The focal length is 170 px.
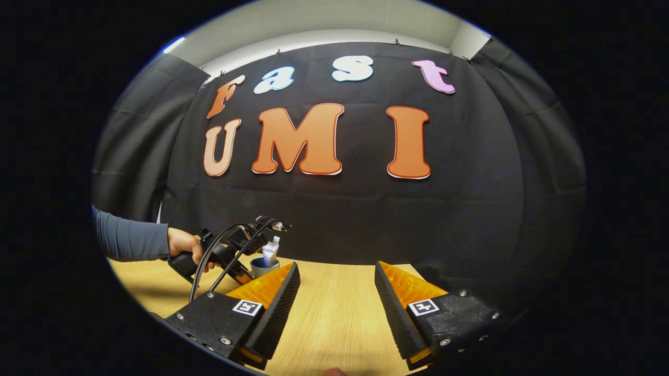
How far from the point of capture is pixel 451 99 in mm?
464

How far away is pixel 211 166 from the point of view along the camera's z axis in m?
0.640

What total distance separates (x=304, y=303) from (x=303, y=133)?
1.928 feet

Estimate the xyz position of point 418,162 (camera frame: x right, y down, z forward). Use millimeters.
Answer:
(272, -115, 501)

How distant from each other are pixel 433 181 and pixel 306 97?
1.968 ft

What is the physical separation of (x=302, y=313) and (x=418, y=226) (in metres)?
0.467

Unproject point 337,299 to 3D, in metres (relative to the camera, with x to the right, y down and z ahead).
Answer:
(0.002, 0.287, 0.320)

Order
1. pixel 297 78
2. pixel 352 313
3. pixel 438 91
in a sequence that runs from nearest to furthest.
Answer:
pixel 352 313
pixel 438 91
pixel 297 78

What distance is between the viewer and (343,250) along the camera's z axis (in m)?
0.558

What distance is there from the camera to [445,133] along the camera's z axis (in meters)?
0.479

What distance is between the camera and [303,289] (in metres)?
0.361

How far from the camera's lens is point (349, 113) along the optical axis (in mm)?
535

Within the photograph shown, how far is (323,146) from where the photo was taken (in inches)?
21.50

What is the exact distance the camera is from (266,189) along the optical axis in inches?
23.14

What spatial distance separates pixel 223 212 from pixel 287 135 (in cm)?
47.8

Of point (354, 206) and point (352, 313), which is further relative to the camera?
point (354, 206)

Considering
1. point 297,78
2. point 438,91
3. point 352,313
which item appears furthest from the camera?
point 297,78

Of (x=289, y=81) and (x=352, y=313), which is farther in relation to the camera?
(x=289, y=81)

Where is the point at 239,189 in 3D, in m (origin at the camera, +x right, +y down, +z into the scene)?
(-0.400, -0.013, 0.608)

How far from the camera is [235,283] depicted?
35.1cm

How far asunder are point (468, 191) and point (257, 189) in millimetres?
797

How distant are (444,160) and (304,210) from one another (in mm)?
533
